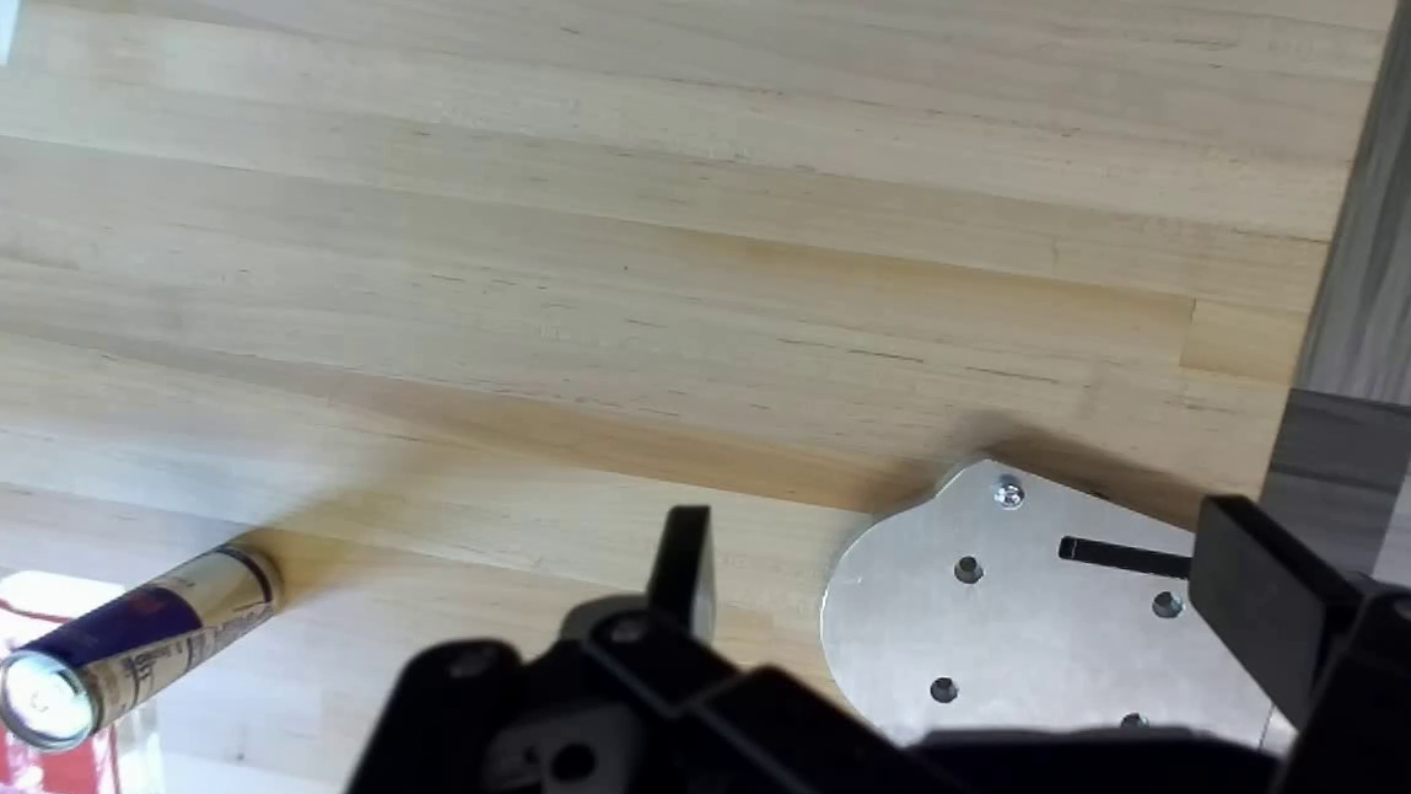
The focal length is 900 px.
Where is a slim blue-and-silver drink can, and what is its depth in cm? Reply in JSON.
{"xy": [150, 645], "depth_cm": 44.1}
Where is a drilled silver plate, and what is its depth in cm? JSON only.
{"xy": [1048, 639], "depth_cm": 46.5}
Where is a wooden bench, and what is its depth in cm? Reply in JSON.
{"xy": [603, 246], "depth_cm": 46.3}
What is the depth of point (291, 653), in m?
0.55
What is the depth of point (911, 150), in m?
0.43
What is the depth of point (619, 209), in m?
0.46
